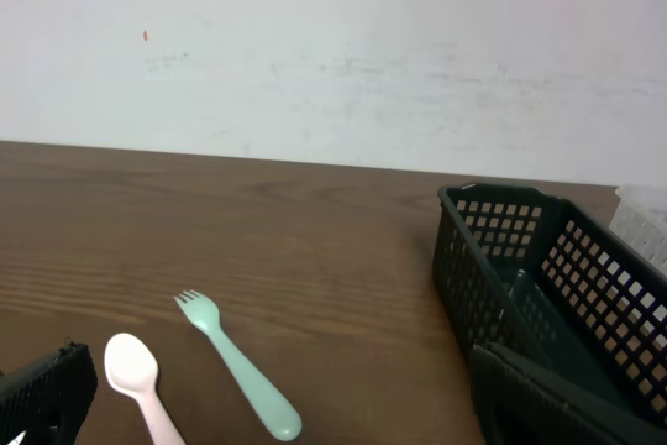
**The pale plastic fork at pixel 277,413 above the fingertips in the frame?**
no

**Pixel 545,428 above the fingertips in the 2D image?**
no

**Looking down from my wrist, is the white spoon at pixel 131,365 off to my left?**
yes

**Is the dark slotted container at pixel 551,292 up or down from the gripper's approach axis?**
down

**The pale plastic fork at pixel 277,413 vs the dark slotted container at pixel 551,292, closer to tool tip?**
the pale plastic fork

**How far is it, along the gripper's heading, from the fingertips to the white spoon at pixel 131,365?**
around 13.6 cm

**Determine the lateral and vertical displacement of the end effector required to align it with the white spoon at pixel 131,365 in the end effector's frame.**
left by 10.1 cm and down by 14.0 cm

